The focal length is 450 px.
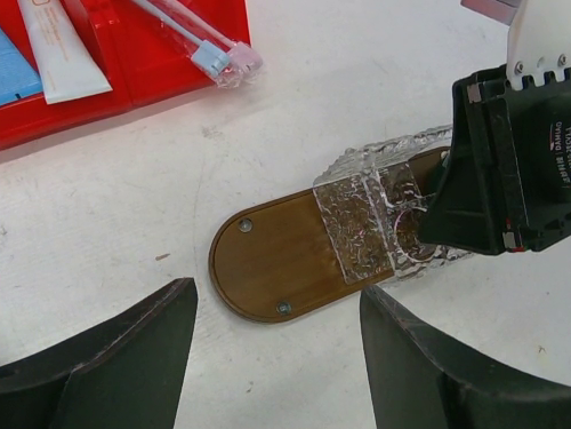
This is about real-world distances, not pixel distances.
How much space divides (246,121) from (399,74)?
0.20 metres

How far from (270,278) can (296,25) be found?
0.978 feet

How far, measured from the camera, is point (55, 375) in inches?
2.80

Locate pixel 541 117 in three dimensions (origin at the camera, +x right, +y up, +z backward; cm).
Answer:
(12.8, 4.8, -22.3)

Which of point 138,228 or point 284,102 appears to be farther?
point 284,102

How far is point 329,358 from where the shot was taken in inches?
14.98

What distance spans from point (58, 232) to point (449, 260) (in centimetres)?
30.7

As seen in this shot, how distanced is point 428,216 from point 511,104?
94 mm

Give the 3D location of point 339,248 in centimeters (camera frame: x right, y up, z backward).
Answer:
(4.6, -2.9, -38.4)

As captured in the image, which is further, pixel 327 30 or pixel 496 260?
pixel 327 30

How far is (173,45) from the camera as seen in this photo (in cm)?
43.1

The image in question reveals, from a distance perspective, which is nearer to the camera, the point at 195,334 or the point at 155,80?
the point at 195,334

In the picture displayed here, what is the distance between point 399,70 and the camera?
52.1 cm

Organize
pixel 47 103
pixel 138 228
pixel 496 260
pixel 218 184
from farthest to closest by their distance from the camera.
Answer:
pixel 496 260
pixel 218 184
pixel 138 228
pixel 47 103

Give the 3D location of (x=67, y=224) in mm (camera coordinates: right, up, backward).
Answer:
(-180, -9, -371)

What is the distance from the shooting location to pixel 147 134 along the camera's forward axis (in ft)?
1.37

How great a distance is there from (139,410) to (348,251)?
29.4 centimetres

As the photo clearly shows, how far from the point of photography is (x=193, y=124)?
0.43m

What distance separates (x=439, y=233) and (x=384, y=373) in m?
0.20

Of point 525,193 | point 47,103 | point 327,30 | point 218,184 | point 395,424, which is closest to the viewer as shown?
point 395,424

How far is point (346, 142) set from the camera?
467mm

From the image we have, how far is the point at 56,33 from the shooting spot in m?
0.38

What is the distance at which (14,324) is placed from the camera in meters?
0.33
